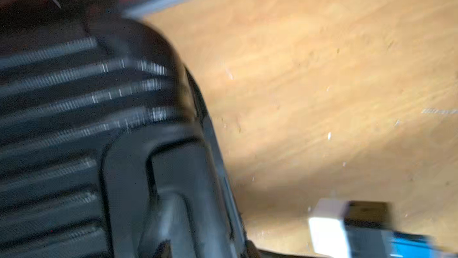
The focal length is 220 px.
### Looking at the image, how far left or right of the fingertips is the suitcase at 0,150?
left by 12.6 cm

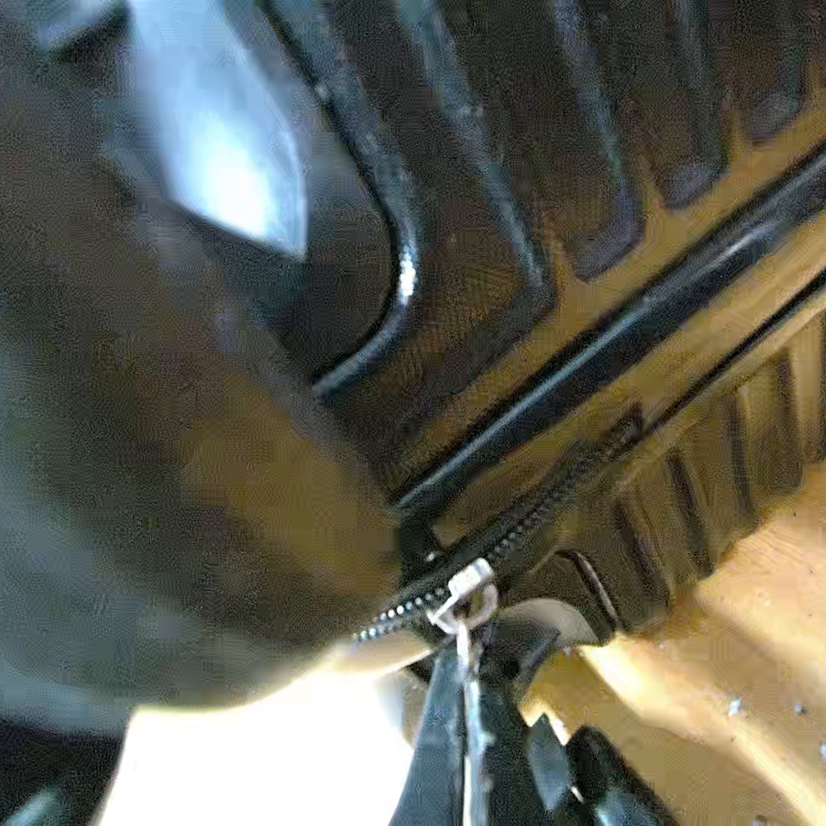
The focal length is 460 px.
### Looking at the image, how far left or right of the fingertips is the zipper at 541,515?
right by 1.9 cm

